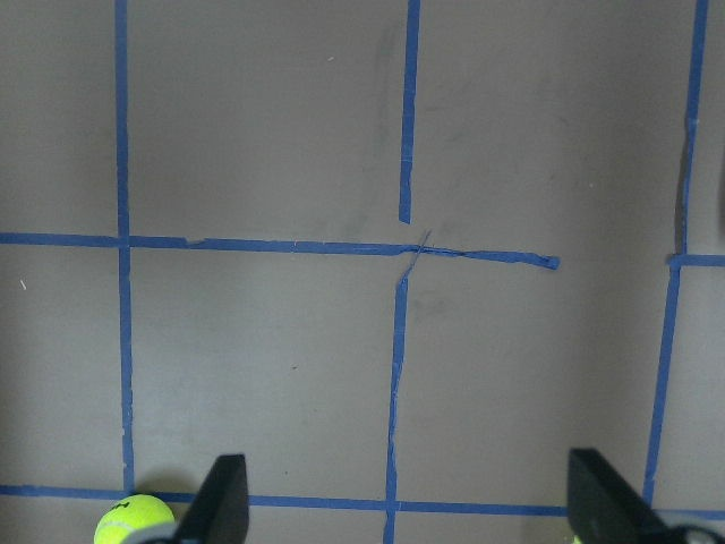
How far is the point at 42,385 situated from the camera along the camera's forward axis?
483 millimetres

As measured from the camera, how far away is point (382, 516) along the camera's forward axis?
494 millimetres

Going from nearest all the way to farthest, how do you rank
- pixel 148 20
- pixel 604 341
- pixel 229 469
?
pixel 229 469
pixel 148 20
pixel 604 341

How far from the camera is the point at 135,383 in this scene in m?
0.480

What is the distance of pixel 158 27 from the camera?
0.436 meters

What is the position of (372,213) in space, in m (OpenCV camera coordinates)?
(0.006, -0.051, 0.456)

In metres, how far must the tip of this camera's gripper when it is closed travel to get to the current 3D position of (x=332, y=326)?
0.313

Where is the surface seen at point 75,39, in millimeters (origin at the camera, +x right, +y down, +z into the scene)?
(-241, -194, 437)

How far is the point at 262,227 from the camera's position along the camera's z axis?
0.458 metres

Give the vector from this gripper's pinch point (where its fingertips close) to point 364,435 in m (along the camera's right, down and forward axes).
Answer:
(-0.012, 0.093, 0.324)

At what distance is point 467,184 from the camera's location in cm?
45.2

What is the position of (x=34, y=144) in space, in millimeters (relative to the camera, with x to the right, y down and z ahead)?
(-283, -109, 450)

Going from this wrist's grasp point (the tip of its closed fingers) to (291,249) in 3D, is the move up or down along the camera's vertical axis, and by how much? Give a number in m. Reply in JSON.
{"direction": "up", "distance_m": 0.077}

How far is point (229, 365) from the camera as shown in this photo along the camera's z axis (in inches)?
18.74

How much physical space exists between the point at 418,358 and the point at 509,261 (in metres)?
0.118

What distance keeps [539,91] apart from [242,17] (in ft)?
0.834

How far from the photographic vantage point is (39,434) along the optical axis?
489mm

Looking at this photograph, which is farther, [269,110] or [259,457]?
[259,457]

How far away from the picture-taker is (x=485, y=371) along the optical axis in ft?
1.557

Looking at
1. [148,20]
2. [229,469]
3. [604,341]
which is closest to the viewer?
[229,469]

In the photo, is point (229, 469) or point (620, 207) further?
point (620, 207)

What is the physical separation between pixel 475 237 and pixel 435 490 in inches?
9.33

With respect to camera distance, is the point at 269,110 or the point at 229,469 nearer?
the point at 229,469

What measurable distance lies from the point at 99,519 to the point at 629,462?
1.644 feet

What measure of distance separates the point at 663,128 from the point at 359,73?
261 millimetres

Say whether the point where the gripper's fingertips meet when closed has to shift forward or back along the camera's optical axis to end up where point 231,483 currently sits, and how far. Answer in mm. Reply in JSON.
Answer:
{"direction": "back", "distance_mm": 31}

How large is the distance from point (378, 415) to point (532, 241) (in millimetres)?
207
